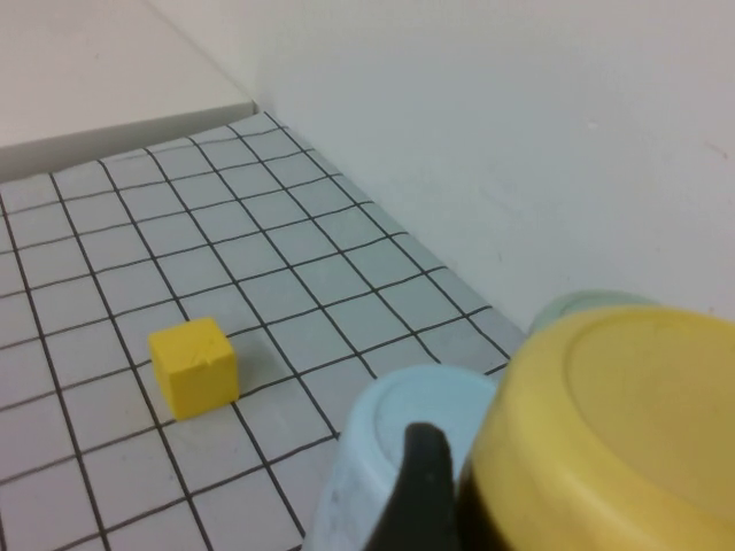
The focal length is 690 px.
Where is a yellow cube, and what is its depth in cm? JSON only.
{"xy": [195, 364], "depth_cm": 36.4}
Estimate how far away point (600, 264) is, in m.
0.38
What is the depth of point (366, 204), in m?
0.57
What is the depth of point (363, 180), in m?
0.58
